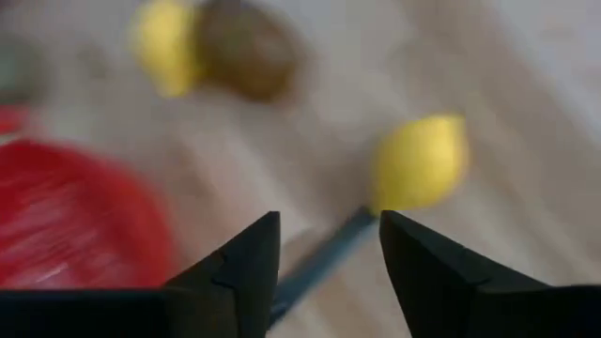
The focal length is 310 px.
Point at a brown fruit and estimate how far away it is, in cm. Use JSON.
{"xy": [247, 45], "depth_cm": 16.1}
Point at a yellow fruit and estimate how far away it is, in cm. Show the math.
Position in the image: (420, 163)
Endpoints: (410, 122), (424, 205)
Apparent size = √((424 - 410)² + (205 - 122)²) = 84 px
True size ≈ 4.4 cm
Depth = focal length · true size / apparent size = 310 · 4.4 / 84 = 16.2 cm
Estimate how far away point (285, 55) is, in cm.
16.1
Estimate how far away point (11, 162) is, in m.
0.194
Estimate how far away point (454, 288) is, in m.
0.063
